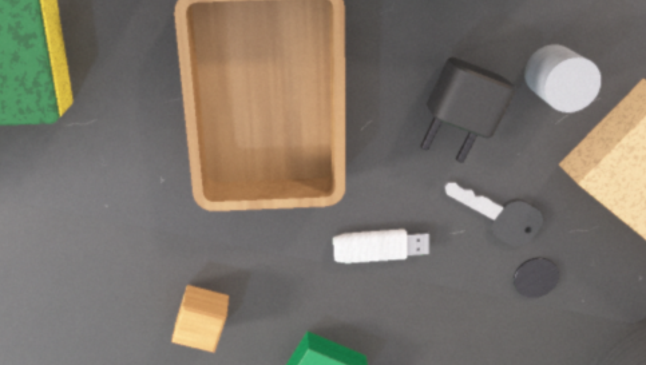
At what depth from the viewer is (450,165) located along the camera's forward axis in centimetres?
35.7

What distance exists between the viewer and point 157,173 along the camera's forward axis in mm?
349

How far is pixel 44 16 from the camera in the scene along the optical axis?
29.5 cm

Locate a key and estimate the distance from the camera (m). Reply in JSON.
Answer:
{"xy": [503, 215], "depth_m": 0.367}

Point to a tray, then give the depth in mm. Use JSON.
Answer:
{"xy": [264, 92], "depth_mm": 333}

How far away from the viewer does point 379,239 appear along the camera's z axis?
1.190 feet

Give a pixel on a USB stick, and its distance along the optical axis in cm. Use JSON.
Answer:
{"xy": [380, 245], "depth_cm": 36.4}

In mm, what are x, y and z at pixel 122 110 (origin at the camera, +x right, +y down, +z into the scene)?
(-97, -35, 335)

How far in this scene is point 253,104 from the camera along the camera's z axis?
335 millimetres

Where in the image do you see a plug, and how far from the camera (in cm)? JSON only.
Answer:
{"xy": [467, 102], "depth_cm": 31.8}

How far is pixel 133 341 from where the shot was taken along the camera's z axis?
38.8 centimetres

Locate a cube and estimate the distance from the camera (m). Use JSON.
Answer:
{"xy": [201, 318], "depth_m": 0.357}

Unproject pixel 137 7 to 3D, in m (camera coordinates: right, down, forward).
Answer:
(-0.085, -0.080, 0.316)

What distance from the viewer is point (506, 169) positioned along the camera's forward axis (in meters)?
0.360

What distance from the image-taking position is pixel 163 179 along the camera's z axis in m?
0.350
